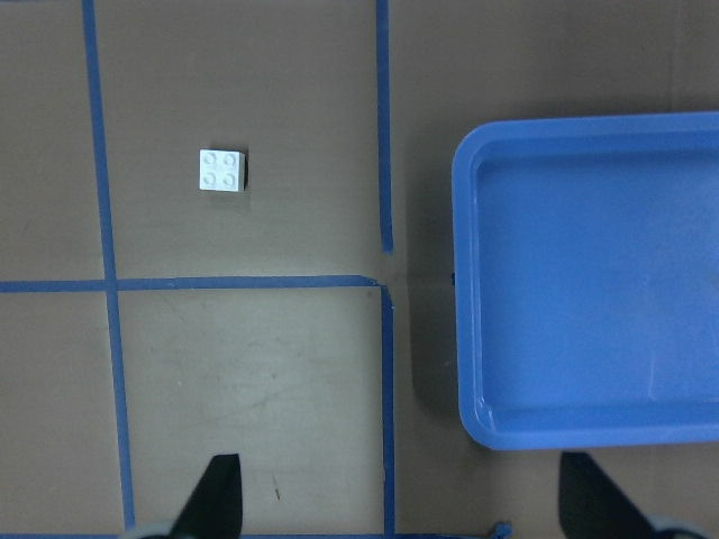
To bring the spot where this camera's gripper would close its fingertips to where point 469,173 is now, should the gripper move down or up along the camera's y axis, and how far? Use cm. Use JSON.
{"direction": "up", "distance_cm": 13.5}

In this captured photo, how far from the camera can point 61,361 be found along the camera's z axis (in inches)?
18.26

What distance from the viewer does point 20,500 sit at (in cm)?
48.2

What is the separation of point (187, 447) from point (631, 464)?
0.402 meters

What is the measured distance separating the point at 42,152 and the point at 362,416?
1.172 ft

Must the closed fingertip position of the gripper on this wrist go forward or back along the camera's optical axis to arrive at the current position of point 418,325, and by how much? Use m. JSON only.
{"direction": "forward", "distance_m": 0.295}

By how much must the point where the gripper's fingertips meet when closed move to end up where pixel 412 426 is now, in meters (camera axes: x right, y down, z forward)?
(0.033, 0.081, 0.306)

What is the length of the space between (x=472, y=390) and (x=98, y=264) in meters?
0.337

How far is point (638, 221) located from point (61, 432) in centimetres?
54.2

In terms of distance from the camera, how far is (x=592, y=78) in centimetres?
42.7

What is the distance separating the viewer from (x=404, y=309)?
45.3cm

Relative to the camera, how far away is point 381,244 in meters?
0.446

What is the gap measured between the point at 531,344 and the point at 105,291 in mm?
376

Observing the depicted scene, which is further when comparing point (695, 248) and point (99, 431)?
point (99, 431)

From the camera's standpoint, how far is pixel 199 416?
468mm

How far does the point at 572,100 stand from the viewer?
429mm

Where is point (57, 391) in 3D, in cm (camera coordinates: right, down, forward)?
(-27.4, 10.8, 46.7)

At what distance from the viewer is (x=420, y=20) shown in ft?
1.389

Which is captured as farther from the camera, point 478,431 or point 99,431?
point 99,431

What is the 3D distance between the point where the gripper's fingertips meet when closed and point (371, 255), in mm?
296

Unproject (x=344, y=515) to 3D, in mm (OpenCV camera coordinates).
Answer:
(-17, 224, 478)

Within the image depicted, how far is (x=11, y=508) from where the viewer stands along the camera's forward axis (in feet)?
1.584

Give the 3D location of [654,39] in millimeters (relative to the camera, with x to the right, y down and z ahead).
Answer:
(237, -189, 422)

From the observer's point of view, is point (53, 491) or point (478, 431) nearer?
point (478, 431)

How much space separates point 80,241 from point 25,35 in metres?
0.175
